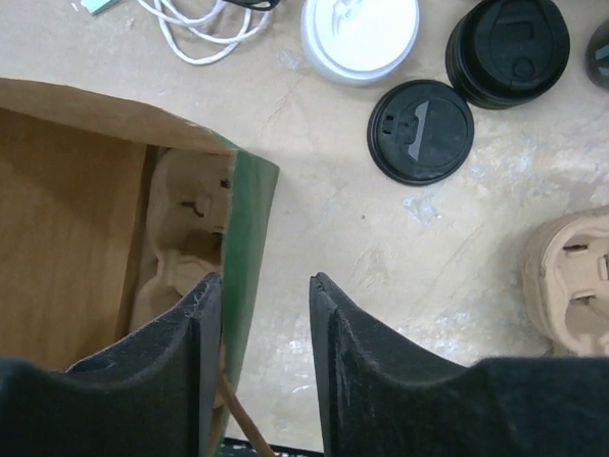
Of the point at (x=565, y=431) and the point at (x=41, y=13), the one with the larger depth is the point at (x=41, y=13).
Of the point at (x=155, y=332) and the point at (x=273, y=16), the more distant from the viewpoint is the point at (x=273, y=16).
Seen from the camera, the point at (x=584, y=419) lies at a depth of 3 cm.
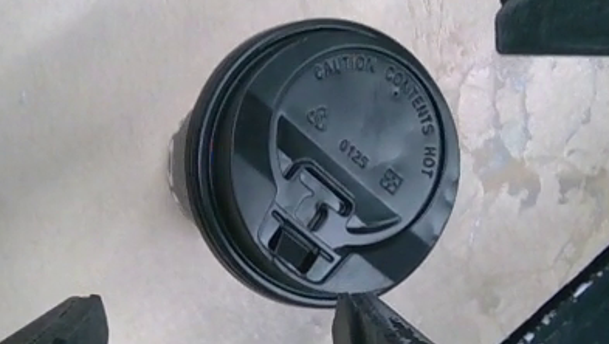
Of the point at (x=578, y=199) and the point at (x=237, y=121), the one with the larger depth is the point at (x=578, y=199).
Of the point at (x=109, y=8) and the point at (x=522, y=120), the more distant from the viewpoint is the point at (x=522, y=120).
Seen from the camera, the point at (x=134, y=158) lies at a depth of 29 cm.
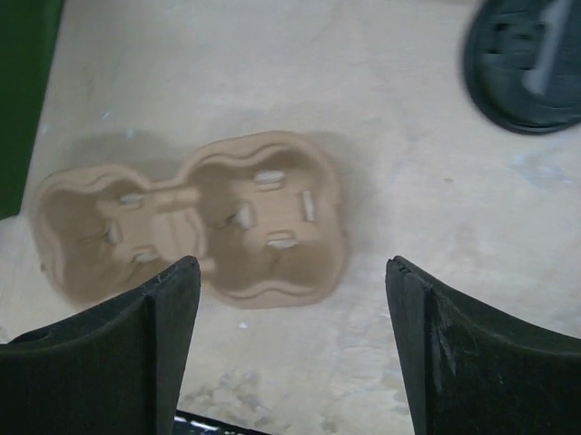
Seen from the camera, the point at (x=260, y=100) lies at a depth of 26 cm.
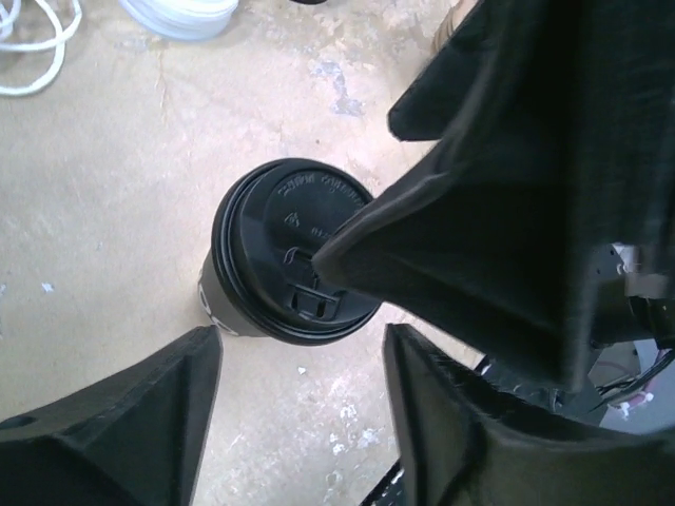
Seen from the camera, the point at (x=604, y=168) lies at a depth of 7 cm.
